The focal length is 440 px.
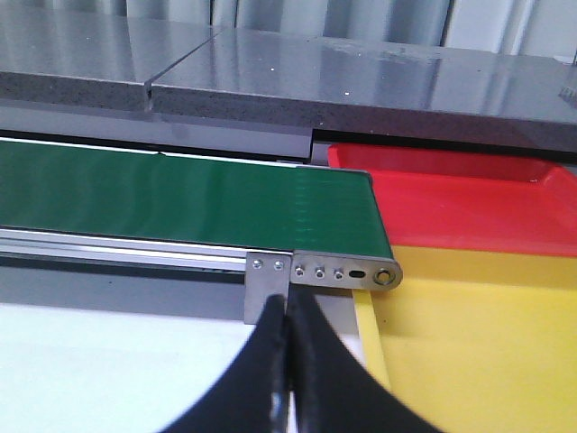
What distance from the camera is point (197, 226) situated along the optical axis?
1.120ft

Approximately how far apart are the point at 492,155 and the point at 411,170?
0.354 ft

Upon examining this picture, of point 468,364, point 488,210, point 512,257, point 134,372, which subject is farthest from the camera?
point 488,210

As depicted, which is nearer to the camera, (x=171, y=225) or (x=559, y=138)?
(x=171, y=225)

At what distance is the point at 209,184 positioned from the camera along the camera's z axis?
40.7cm

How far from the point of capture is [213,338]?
339 mm

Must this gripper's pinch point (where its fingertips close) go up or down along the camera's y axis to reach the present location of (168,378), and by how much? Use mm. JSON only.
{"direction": "down", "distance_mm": 85}

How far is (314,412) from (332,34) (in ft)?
4.11

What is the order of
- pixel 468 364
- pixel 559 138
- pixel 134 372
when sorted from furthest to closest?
pixel 559 138
pixel 468 364
pixel 134 372

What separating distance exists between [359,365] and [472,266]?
36.3 centimetres

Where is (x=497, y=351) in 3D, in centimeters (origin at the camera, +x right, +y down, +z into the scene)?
(15.7, 11.0, 34.0)

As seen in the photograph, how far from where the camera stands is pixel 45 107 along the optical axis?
0.63 metres

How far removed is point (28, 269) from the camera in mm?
393

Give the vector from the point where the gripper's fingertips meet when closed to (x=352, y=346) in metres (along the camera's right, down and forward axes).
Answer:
(0.046, 0.075, 0.221)

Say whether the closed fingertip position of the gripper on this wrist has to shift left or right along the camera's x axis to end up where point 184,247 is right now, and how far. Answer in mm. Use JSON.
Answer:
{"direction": "left", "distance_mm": 79}

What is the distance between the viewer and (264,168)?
44.5 cm

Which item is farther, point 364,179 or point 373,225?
point 364,179

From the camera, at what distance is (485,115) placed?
0.57m

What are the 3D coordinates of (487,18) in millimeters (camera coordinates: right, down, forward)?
(486, -468, 1105)

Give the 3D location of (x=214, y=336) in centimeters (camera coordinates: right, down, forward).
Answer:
(-5.9, 9.9, 34.1)

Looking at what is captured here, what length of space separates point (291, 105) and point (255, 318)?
322 mm

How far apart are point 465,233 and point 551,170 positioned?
0.675 ft

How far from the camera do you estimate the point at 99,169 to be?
1.364 feet

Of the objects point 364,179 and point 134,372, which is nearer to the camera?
point 134,372

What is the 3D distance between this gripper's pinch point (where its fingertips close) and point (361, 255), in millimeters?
211

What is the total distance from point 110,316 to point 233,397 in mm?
316

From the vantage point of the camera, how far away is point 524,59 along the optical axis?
1030 millimetres
